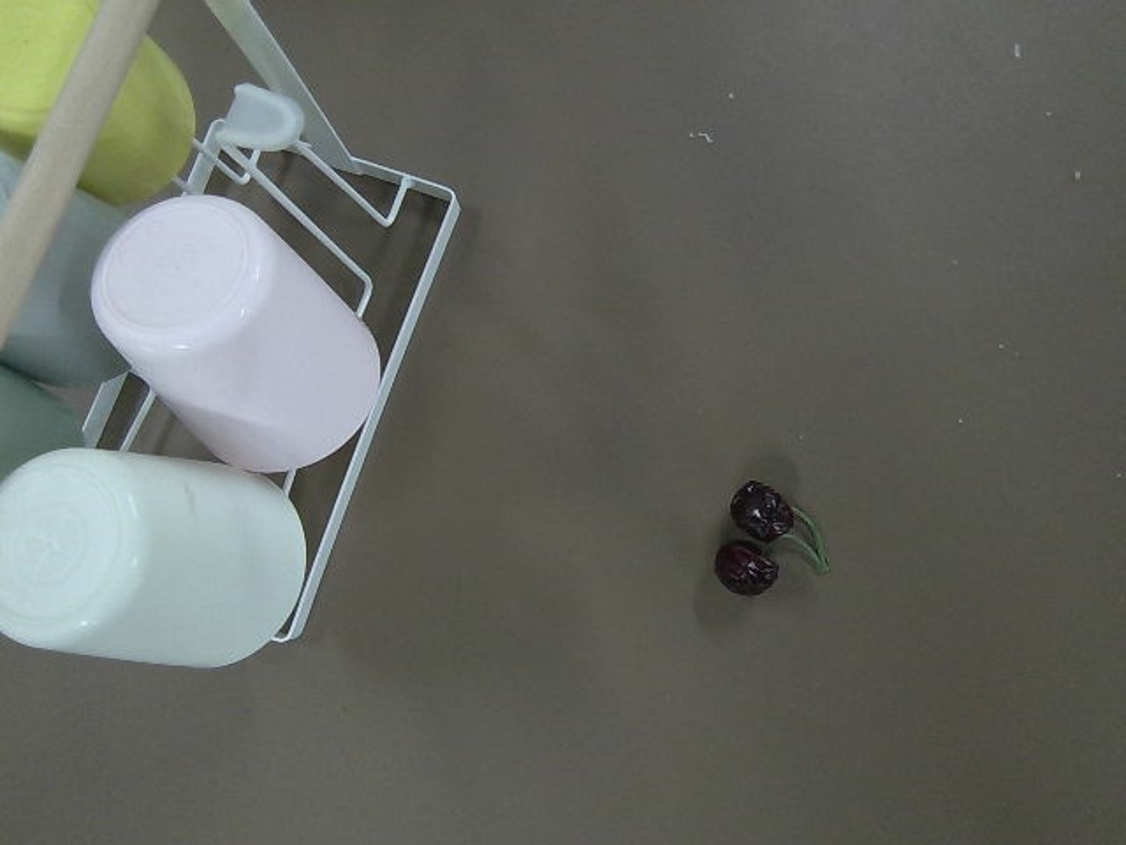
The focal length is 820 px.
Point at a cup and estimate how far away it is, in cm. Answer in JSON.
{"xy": [146, 558], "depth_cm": 22.9}
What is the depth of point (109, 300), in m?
0.237
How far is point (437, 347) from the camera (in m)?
0.397
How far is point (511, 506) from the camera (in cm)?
38.4
